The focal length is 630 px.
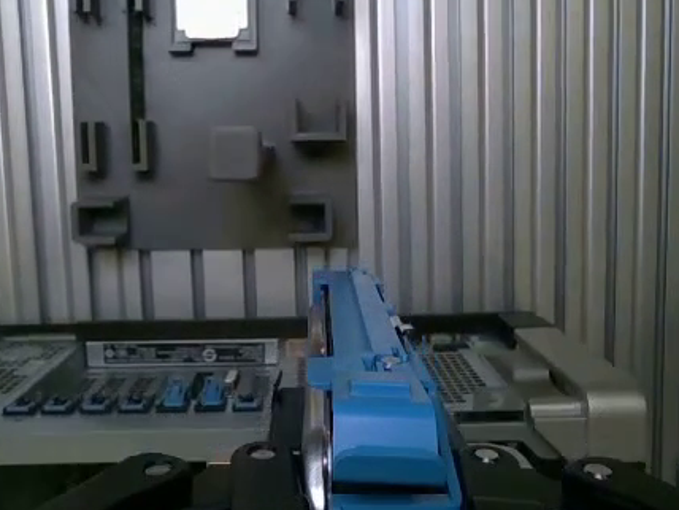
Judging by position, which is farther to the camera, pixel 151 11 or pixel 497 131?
pixel 497 131

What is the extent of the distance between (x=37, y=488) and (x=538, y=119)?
42.4 centimetres

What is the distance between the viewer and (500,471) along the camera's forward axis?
108mm

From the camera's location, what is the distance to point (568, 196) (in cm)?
47.7

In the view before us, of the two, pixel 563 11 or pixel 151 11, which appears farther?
pixel 563 11

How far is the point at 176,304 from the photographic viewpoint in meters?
0.467

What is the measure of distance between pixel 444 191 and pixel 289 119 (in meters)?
0.126

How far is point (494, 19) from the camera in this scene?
1.505 feet

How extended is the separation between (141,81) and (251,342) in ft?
0.666

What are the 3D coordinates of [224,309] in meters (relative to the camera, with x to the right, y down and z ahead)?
(-0.086, 0.040, 0.470)

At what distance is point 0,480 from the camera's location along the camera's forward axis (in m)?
0.339

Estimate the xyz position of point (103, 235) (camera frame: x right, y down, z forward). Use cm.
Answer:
(-16.3, -1.3, 42.5)

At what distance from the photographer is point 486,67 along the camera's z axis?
1.521 ft

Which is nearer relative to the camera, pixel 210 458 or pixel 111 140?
pixel 210 458

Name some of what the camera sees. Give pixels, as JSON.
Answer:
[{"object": "disk", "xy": [356, 342]}]

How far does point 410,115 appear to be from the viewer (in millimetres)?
462

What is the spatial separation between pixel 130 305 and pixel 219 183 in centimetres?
11.4

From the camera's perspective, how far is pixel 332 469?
0.104 m
